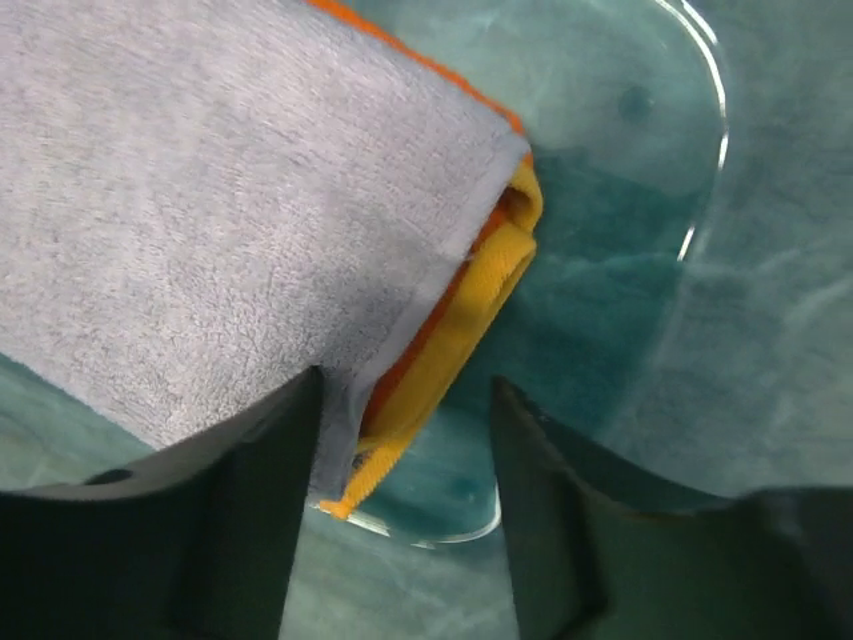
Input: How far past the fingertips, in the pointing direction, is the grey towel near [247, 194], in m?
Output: 0.026 metres
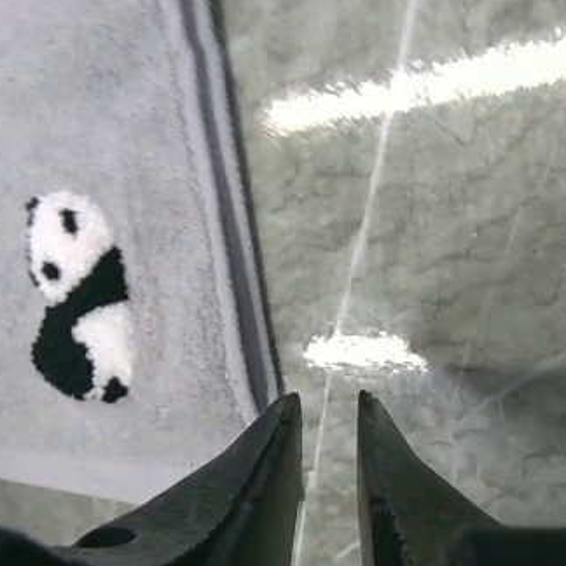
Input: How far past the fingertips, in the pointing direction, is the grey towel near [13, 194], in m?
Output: 0.095 metres
